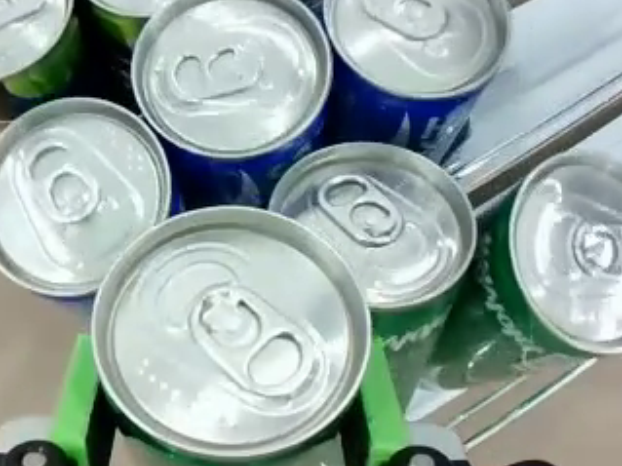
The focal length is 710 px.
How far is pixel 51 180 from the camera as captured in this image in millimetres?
166

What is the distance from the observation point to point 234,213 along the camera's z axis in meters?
0.128

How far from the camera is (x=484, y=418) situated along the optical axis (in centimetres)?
29.4

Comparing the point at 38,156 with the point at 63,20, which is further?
the point at 63,20

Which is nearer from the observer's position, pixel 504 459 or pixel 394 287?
pixel 394 287

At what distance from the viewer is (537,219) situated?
16.8 centimetres

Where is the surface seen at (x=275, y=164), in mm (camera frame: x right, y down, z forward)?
(-9, -17, 178)

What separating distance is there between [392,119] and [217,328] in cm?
9.3

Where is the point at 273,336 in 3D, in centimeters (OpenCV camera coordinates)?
(-0.6, 1.8, 11.9)

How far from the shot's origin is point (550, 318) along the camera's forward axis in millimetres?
160

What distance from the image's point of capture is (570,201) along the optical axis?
0.169 metres

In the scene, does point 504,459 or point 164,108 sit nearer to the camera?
point 164,108

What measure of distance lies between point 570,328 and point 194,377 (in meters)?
0.094

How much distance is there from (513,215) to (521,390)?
15.6cm

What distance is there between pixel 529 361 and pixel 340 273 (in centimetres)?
8.7

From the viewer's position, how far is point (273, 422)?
0.113m

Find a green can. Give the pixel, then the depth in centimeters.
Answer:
(229, 361), 11.6 centimeters

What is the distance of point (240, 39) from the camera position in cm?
17.8
